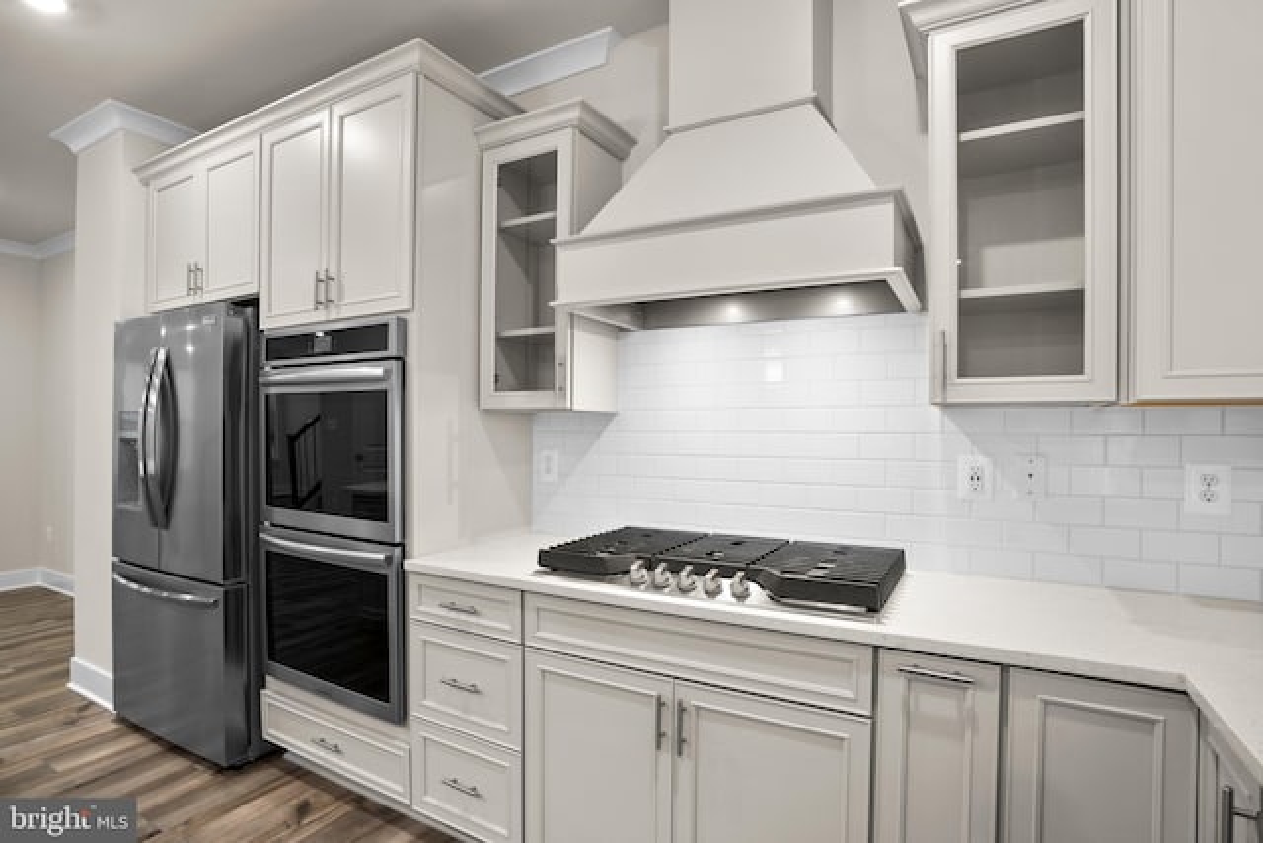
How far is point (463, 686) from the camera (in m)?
2.193
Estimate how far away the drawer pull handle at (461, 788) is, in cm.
220.4
